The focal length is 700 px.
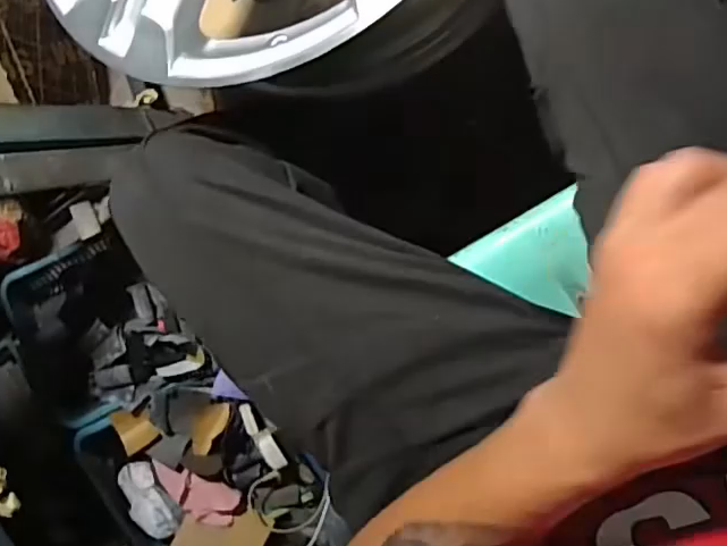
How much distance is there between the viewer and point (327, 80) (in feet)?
2.133

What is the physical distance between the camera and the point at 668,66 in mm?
365

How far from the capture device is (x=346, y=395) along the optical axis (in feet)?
1.496

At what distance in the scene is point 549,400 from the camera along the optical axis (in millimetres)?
284

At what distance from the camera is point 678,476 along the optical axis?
1.157 ft

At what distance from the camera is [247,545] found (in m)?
0.949
